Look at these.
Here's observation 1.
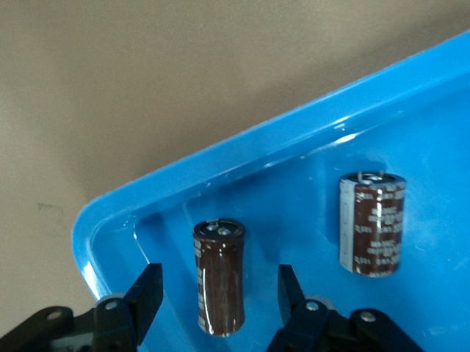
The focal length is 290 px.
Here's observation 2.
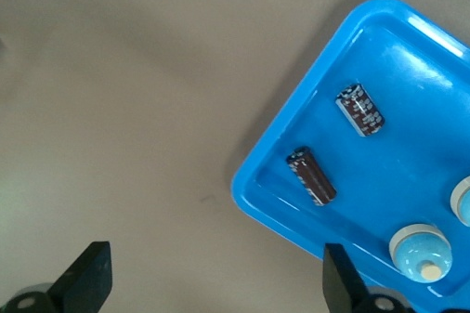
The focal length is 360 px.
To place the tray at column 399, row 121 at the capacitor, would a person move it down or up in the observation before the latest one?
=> down
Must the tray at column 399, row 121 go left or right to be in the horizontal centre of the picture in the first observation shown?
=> left
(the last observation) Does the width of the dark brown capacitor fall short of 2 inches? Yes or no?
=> yes
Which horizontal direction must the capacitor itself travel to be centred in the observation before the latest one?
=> left
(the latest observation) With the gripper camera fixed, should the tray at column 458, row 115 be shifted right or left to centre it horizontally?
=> left
